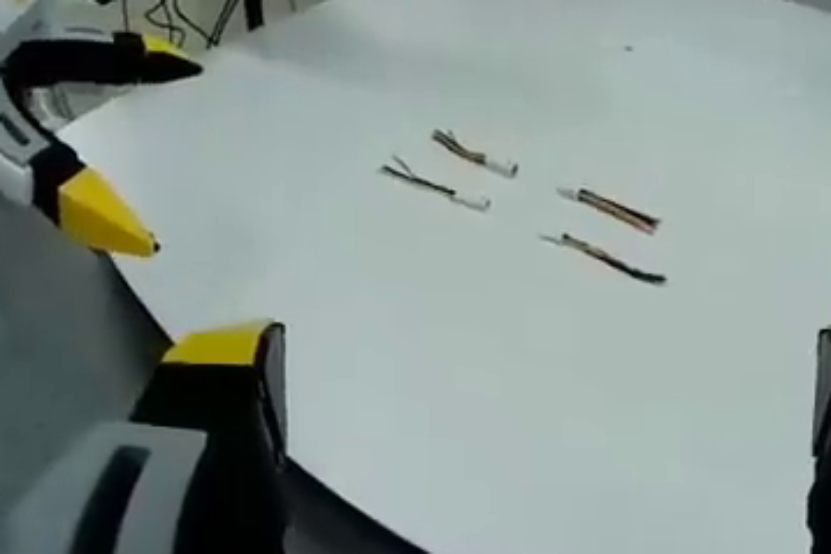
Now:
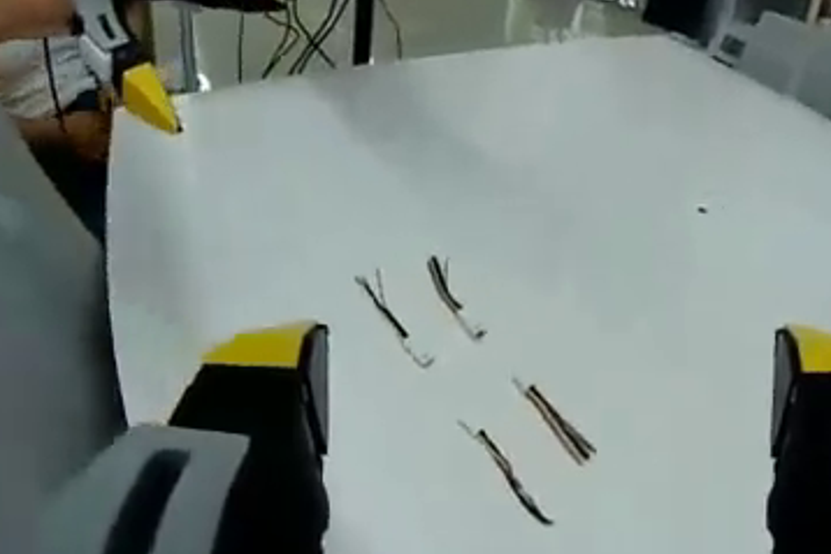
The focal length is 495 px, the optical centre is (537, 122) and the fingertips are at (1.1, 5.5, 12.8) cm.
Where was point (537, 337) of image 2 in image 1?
[558, 157]
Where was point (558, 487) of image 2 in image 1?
[648, 253]
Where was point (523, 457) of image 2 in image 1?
[607, 242]
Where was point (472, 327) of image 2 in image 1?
[505, 167]
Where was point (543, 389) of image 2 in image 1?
[590, 188]
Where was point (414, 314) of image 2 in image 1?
[447, 175]
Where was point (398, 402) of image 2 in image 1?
[471, 241]
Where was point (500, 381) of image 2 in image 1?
[548, 196]
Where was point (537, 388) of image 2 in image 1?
[586, 189]
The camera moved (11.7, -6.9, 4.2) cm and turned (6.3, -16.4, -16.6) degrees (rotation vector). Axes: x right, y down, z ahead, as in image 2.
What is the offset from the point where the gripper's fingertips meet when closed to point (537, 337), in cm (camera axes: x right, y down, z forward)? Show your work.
Match in image 1: (558, 157)
Lens distortion: small
Corrected for the turn = (558, 157) rotated by (-6.3, 16.4, 16.6) degrees = (685, 242)
Shift in x = 685 - 537 = 148 px
Pixels from centre = 685 - 537 = 148 px
Depth = (focal length · move right - pixels from centre · move ahead) / shift = (495 · 11.7 - 148 · 4.2) / 148 = (5791.5 - 621.6) / 148 = 5169.9 / 148 = 34.9 cm
Right of the camera ≈ 0.0 cm
Down from the camera ≈ 16.3 cm
Offset = (right, down, depth) - fingertips = (0.0, 16.3, 34.9) - (1.1, 5.5, 12.8) = (-1.1, 10.8, 22.1) cm
If I closed now, would that point be between the fingertips? no
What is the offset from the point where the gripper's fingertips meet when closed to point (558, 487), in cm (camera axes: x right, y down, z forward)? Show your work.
Match in image 1: (648, 253)
Lens distortion: significant, but it mostly cancels in the depth
Corrected for the turn = (648, 253) rotated by (-6.3, 16.4, 16.6) degrees = (759, 383)
Shift in x = 759 - 558 = 201 px
Pixels from centre = 759 - 537 = 222 px
Depth = (focal length · move right - pixels from centre · move ahead) / shift = (495 · 11.7 - 222 · 4.2) / 201 = (5791.5 - 932.4) / 201 = 4859.1 / 201 = 24.2 cm
Right of the camera ≈ 1.3 cm
Down from the camera ≈ 22.5 cm
Offset = (right, down, depth) - fingertips = (1.3, 22.5, 24.2) - (1.1, 5.5, 12.8) = (0.2, 17.0, 11.4) cm
If I closed now, would that point be between the fingertips? no
